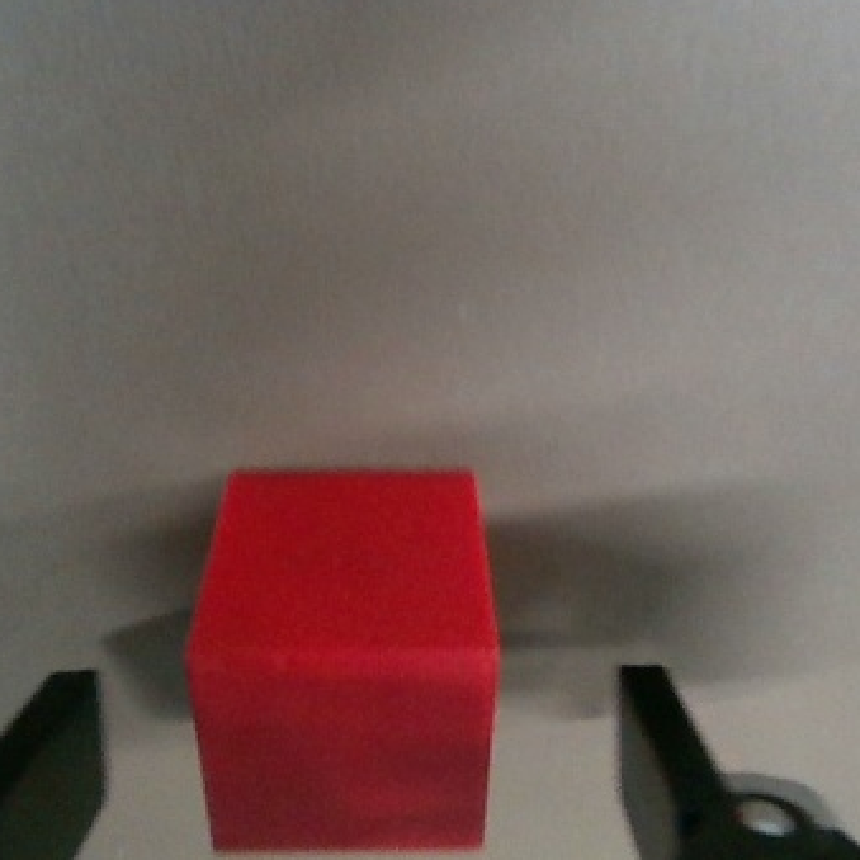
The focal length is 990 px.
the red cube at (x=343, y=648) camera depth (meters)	0.113
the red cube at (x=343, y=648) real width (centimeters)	3.6
